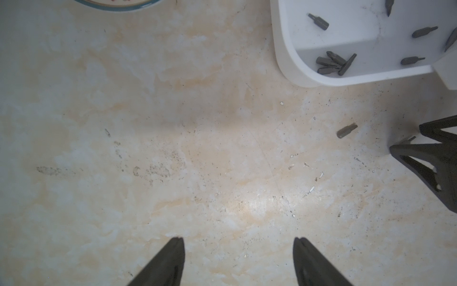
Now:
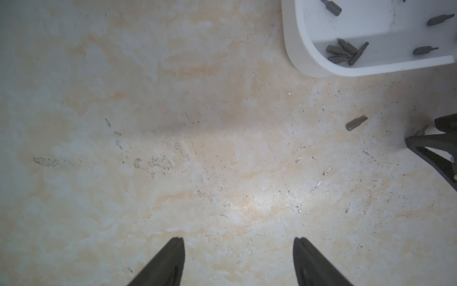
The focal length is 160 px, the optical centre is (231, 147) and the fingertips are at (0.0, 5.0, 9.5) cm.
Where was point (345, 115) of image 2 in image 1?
[335, 123]
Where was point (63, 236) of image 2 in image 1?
[66, 241]
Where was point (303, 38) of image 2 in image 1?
[290, 52]
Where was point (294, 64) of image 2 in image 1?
[285, 76]
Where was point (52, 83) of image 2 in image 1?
[53, 96]
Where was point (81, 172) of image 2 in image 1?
[82, 180]
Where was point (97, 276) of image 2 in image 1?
[99, 279]
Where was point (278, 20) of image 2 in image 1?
[269, 33]
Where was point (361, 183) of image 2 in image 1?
[353, 188]
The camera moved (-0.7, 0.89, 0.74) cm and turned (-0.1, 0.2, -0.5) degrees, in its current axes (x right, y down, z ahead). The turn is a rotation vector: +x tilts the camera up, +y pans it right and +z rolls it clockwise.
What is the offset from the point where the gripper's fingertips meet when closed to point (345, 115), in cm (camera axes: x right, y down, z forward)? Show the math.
In image 1: (335, 123)
Lens distortion: small, but non-square pixels can throw off triangulation
Depth by eye ≈ 19.2 cm
Right of the camera ≈ 13.6 cm
Down from the camera ≈ -3.6 cm
From the fingertips = (right, down, depth) - fingertips = (13.6, -3.6, 19.2) - (0.0, 5.0, 9.5) = (13.6, -8.6, 9.7) cm
Would the fingertips close on that exact spot? no
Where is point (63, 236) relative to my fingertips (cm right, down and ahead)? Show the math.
In image 1: (66, 241)
Lens distortion: small
With the camera's turn undone = (66, 241) rotated by (0.1, -0.2, 0.5) degrees = (64, 240)
Shift in y = 240 - 236 = 4 px, too small to triangulate
Depth by eye ≈ 21.4 cm
Right of the camera ≈ -22.6 cm
Down from the camera ≈ 11.1 cm
From the fingertips = (right, down, depth) - fingertips = (-22.6, 11.1, 21.4) - (0.0, 5.0, 9.5) = (-22.6, 6.1, 11.9) cm
Would the fingertips close on that exact spot? no
